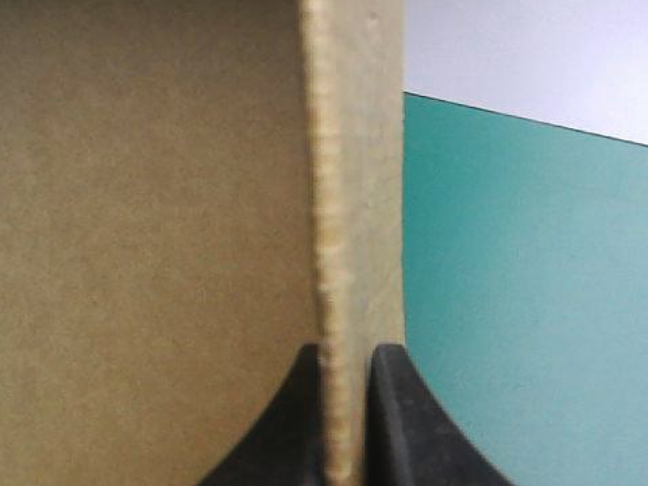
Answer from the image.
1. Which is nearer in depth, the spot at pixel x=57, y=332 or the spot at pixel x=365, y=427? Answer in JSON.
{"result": "spot at pixel x=365, y=427"}
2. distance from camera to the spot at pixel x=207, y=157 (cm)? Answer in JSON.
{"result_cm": 20.0}
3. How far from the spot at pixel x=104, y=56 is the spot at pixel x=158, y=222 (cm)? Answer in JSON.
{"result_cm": 5.2}
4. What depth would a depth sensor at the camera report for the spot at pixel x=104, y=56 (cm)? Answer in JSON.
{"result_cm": 19.9}
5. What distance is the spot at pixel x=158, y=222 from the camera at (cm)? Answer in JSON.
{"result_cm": 20.7}
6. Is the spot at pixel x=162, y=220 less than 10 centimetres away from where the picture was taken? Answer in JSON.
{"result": false}
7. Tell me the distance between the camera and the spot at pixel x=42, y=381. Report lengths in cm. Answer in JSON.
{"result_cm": 22.2}
